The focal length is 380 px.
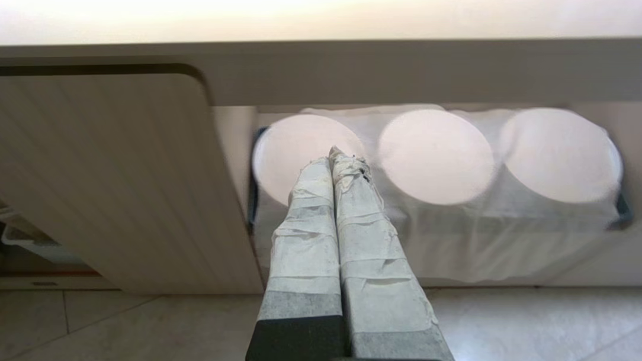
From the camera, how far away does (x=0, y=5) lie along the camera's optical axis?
39.4cm

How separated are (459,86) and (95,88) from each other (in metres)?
0.41

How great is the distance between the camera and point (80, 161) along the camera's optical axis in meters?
0.52

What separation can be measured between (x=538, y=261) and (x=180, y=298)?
0.97 meters

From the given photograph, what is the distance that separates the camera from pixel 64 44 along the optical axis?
362 millimetres

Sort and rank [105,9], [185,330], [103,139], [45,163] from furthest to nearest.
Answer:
1. [185,330]
2. [45,163]
3. [103,139]
4. [105,9]

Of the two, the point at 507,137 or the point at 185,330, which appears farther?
the point at 185,330

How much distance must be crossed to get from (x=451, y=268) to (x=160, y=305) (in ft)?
2.73

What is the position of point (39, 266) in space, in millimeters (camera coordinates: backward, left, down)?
(-1063, 837, 256)

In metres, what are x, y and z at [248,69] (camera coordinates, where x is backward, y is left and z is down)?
(-0.405, 0.079, -0.118)

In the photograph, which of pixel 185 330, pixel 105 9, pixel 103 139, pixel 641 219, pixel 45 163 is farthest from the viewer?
pixel 185 330

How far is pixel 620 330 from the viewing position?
110.7 centimetres

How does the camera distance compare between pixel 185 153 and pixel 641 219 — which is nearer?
pixel 185 153

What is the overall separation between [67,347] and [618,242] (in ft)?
4.72

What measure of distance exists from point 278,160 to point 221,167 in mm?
258

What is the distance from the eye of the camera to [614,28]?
392mm

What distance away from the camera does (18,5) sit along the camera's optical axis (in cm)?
39.5

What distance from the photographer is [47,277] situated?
3.324 ft

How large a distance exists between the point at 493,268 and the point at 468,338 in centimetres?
27.0

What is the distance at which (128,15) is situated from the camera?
388 mm

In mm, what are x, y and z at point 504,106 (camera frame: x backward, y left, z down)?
(-937, -440, -178)

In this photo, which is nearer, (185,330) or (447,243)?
(447,243)

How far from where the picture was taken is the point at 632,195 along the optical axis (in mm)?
803
